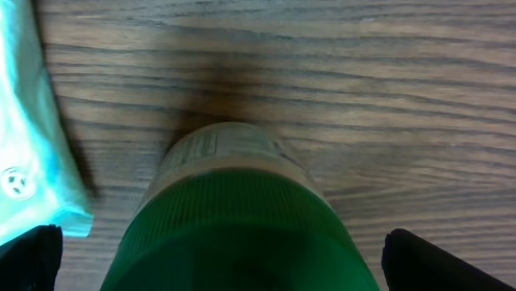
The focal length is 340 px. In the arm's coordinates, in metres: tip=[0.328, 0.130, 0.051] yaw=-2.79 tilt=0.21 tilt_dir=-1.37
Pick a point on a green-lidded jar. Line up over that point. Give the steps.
Green-lidded jar: pixel (237, 242)
Spot straight below the gripper: (220, 170)
Offset right in the picture: about 0.002 m
Offset up in the picture: about 0.017 m (measured parallel to the ground, though from here the point appears below the landing spot)
Picture right, in the arm's axes = (cos(yaw), sin(yaw)) = (cos(-2.79), sin(-2.79)) = (-0.939, -0.344)
Picture up, in the arm's axes = (-sin(yaw), cos(yaw)) = (0.344, -0.939)
Move = offset right * picture right + offset up * picture up = 0.002 * (-0.939, -0.344) + 0.017 * (0.344, -0.939) = (0.004, -0.017) m
Goal = tip + move = (0.328, 0.130) + (0.004, -0.017) = (0.332, 0.113) m
Distance to move = sqrt(0.004^2 + (-0.017)^2) = 0.017 m
Lined up to begin with (within 0.02 m)? 0.017 < 0.02, so yes
